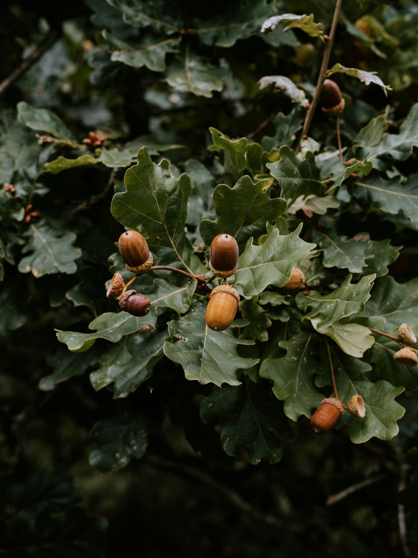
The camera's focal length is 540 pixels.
How long would the glossy acorn located at (223,256) be if I held it up to a ruler? Measure in inches. No need to be exact. Leave out the unit.

1

what length is the acorn located at (222,307)
Measure in inches. No need to be exact. Leave out the unit.

1

